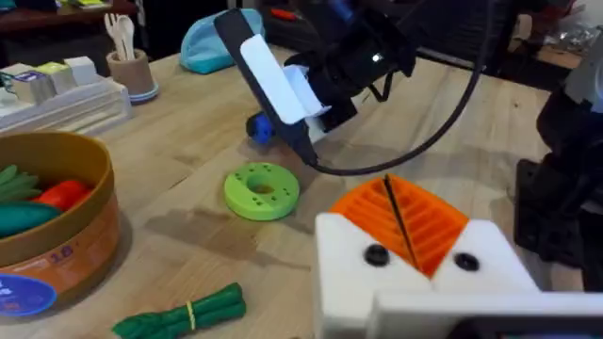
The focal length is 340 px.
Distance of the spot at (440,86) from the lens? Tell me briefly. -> Looks like 75.9 cm.
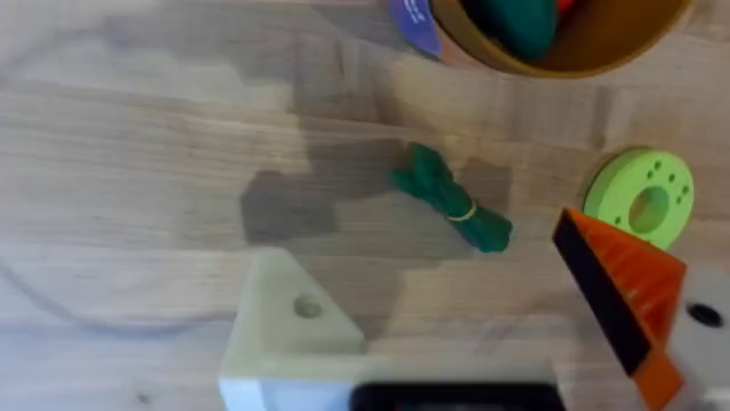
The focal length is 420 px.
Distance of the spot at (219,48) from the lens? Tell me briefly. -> Looks like 23.1 cm.
